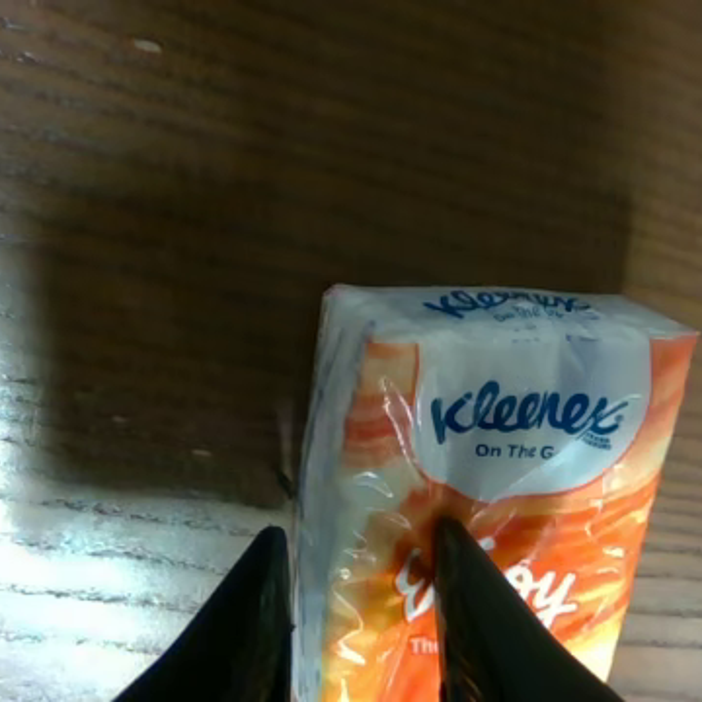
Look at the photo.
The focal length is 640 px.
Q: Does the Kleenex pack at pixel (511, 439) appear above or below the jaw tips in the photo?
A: above
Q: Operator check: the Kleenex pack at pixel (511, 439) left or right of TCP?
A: right
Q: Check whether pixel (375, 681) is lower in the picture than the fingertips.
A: yes
